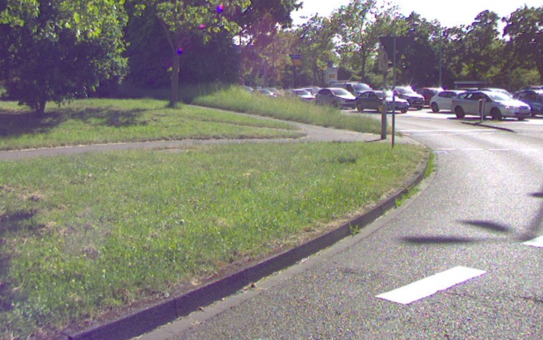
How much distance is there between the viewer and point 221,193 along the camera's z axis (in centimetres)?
844

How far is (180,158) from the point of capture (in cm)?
1268

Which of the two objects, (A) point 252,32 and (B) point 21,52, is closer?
(B) point 21,52

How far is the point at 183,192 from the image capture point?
335 inches

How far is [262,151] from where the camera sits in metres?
15.0

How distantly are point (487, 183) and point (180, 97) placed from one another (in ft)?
79.2

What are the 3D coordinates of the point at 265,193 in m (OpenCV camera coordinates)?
(-0.10, 0.29, 8.61)

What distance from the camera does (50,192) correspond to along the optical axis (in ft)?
26.4

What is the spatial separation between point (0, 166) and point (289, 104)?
2124cm

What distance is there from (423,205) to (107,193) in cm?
433

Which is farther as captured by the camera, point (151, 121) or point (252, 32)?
point (252, 32)

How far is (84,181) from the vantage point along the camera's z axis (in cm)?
956

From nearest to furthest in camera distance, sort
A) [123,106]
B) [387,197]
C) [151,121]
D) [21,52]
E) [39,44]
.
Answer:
[387,197] → [39,44] → [21,52] → [151,121] → [123,106]

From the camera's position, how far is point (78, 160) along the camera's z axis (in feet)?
37.0

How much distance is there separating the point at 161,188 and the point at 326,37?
67.7m

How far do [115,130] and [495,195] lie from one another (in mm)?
11456

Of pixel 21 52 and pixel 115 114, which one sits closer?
pixel 21 52

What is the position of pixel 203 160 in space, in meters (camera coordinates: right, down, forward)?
(-1.32, -0.16, 12.54)

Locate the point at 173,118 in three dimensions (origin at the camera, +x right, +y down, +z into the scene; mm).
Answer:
(-3364, -1663, 22037)

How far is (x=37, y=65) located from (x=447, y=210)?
13.5 metres

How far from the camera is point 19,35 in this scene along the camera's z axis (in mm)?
20192

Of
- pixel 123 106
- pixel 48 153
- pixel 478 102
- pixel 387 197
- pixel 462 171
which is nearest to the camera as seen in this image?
pixel 387 197

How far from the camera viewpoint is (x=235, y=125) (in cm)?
2214
